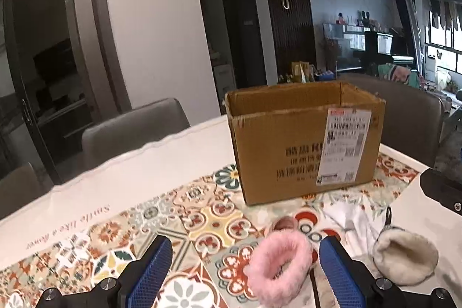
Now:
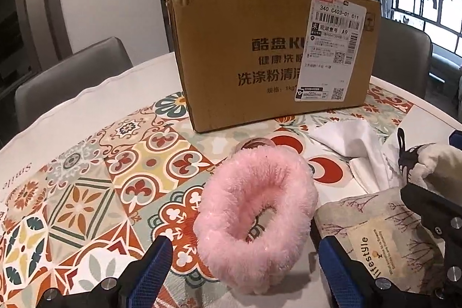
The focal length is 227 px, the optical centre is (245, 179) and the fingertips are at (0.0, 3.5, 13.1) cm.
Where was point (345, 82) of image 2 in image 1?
[355, 167]
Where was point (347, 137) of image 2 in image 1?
[347, 216]
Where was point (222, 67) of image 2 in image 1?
[265, 167]
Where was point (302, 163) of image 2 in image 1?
[307, 239]
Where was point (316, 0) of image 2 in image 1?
[330, 115]
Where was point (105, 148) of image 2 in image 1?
[179, 207]
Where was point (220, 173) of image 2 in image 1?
[261, 244]
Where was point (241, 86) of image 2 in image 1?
[278, 178]
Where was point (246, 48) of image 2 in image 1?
[282, 154]
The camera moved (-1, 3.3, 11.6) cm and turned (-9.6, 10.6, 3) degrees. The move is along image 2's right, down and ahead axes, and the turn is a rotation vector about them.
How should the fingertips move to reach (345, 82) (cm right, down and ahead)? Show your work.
In image 1: (355, 167)
Lens distortion: too large to triangulate
Depth by eye ≈ 23.2 cm
Right of the camera ≈ 11.8 cm
Down from the camera ≈ -11.5 cm
From the fingertips = (right, down, depth) − fingertips = (11.8, -11.5, 23.2) − (0.0, 3.5, 13.1) = (11.8, -15.0, 10.1) cm
Is that point where the fingertips would close? no
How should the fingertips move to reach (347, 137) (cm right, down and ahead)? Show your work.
In image 1: (347, 216)
Lens distortion: noticeable, but triangulation still works here
Without the rotation = (347, 216) rotated by (9.6, -10.6, -3) degrees = (300, 173)
Parallax in x = 300 − 347 = -47 px
Pixels from centre = 300 − 245 = 55 px
Depth = (focal length × move right − pixels from centre × move ahead) / parallax = (227 × (-1) − 55 × 11.6) / (-47) = (-227 − 638) / (-47) = -865 / (-47) = 18.4 cm
Right of the camera ≈ 9.0 cm
Down from the camera ≈ -3.7 cm
From the fingertips = (right, down, depth) − fingertips = (9.0, -3.7, 18.4) − (0.0, 3.5, 13.1) = (9.0, -7.2, 5.3) cm
Is that point where the fingertips would close? no
